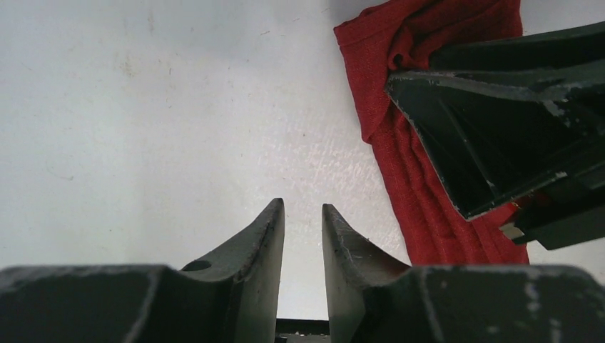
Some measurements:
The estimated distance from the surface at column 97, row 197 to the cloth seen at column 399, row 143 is 21.4 cm.
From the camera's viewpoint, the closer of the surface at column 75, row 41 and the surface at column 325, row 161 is the surface at column 75, row 41.
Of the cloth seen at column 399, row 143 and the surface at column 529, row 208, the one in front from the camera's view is the surface at column 529, row 208.
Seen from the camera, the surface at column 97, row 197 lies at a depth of 21.7 cm.
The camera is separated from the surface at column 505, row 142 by 12.2 cm.
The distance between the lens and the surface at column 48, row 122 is 18.3 cm.
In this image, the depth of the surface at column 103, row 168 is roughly 20.4 cm.
